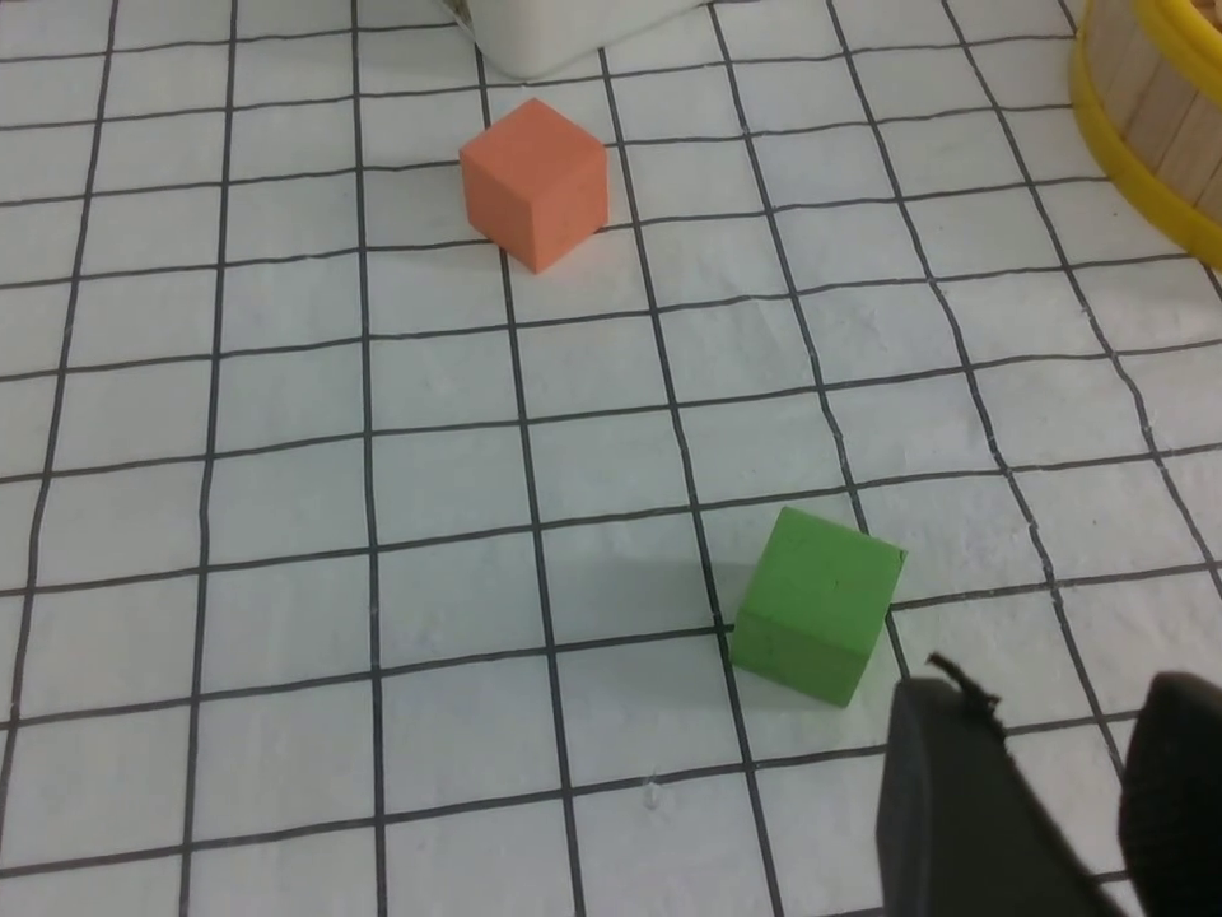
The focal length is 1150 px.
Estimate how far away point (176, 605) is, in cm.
32.5
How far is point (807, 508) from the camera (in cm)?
34.6
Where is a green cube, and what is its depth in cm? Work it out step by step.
Pixel: (815, 606)
Endpoints: (785, 684), (846, 528)
Apparent size = √((846 - 785)² + (684 - 528)²) = 168 px
Physical size ≈ 4.6 cm
Depth = focal length × physical size / apparent size = 1150 × 4.6 / 168 = 31.5 cm
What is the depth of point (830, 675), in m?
0.300
